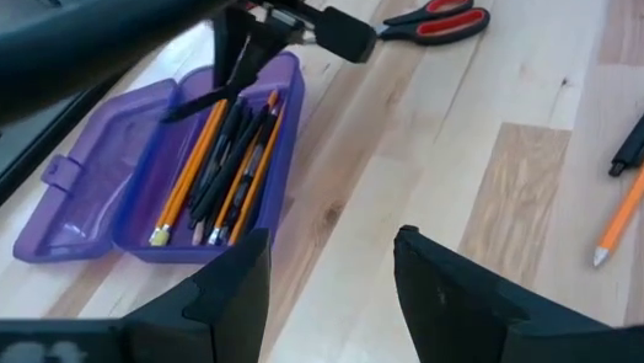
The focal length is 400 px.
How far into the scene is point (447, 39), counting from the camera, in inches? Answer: 15.3
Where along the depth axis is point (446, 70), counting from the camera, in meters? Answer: 0.370
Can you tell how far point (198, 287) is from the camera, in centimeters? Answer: 7.0
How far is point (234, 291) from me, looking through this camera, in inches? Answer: 2.7
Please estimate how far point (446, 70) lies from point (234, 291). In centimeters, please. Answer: 34.9
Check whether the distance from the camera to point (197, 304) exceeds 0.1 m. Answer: No.
